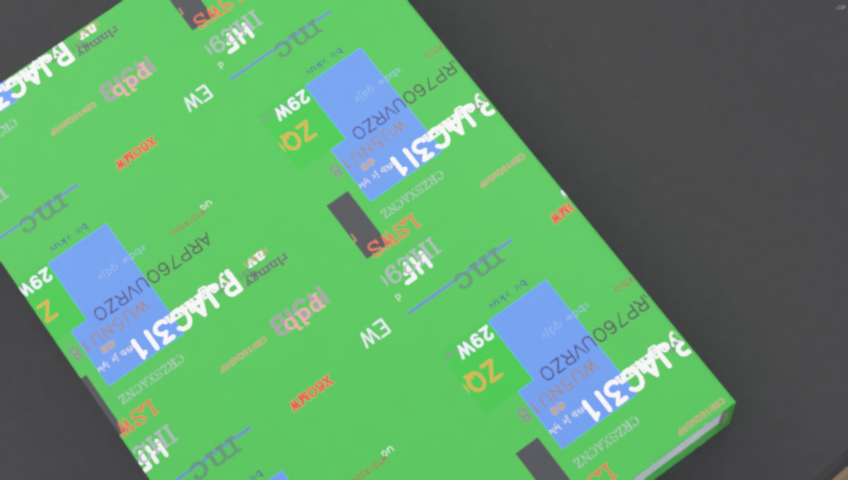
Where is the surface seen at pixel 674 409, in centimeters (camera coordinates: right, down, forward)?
(7.5, 5.1, 56.1)

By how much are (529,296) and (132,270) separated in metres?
0.125

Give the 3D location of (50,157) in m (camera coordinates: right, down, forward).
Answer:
(-0.120, -0.027, 0.604)

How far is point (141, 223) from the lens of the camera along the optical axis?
0.594 meters

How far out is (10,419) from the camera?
607mm

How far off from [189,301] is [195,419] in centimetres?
3.8

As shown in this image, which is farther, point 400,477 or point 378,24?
point 378,24

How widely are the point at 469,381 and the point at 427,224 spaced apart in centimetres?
5.2

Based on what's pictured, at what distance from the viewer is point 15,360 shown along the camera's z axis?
0.613m

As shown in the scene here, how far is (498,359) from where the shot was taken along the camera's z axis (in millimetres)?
571

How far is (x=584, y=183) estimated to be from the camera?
2.027 feet

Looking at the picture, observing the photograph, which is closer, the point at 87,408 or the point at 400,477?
the point at 400,477

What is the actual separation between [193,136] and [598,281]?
13.8cm

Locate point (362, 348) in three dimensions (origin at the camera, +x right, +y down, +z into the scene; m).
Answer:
(-0.019, 0.033, 0.575)

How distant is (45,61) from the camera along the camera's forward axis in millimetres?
616

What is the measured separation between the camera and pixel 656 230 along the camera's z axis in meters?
0.611

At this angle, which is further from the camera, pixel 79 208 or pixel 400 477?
pixel 79 208

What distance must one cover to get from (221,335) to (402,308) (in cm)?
5.7

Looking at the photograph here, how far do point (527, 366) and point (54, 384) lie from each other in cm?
15.7

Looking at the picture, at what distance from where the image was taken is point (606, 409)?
1.847ft

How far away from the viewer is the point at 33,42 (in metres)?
0.651
